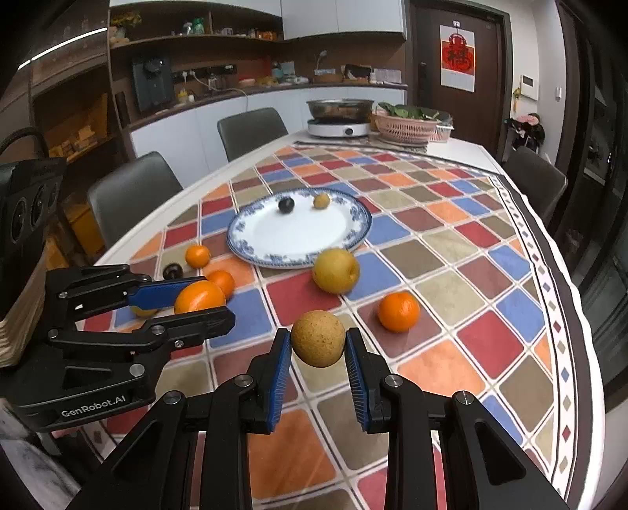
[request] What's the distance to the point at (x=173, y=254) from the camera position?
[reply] 13.5 inches.
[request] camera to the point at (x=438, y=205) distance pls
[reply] 15.8 inches.
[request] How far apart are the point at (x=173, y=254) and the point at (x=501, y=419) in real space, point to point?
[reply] 18.7 inches.
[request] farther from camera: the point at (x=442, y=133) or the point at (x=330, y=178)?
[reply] The point at (x=442, y=133).
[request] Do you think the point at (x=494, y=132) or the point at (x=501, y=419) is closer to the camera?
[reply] The point at (x=501, y=419).
